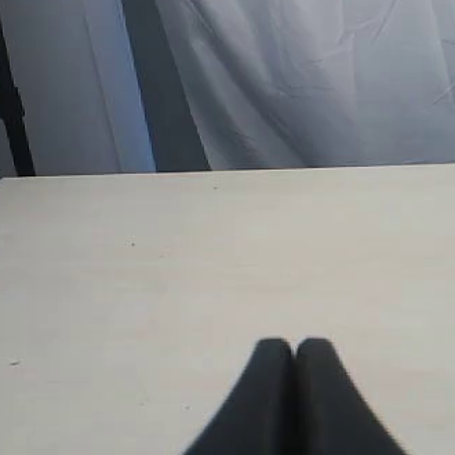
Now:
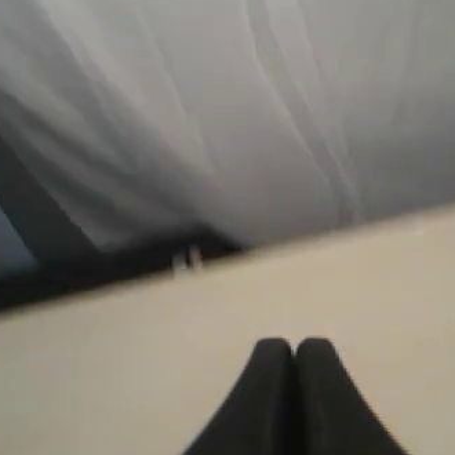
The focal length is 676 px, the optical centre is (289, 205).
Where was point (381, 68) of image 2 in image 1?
out of view
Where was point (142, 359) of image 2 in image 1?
[263, 206]
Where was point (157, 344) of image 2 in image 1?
[279, 199]
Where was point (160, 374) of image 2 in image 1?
[278, 216]
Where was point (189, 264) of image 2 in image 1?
hidden
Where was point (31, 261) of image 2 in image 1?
hidden
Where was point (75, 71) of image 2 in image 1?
out of view
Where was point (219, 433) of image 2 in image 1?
on the gripper
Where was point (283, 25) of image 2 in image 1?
out of view
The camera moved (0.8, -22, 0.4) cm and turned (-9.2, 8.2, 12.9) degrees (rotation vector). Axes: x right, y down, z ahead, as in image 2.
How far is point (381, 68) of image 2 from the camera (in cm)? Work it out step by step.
Same point in image 1: out of view, so can't triangulate
Depth ~ 72.1 cm
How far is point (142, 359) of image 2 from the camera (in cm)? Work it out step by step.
Same point in image 1: (263, 206)
Lens distortion: small
Corrected for the turn = (263, 206) rotated by (9.2, -8.2, -12.9) degrees = (153, 114)
Parallax in y = 114 - 359 = -245 px
Pixels from centre = 114 - 205 = -91 px
Depth = (focal length * move down - pixels from centre * move ahead) / parallax = (676 * (-22) - (-91) * 0.4) / (-245) = (-14872 - (-36.4)) / (-245) = -14835.6 / (-245) = 60.6 cm
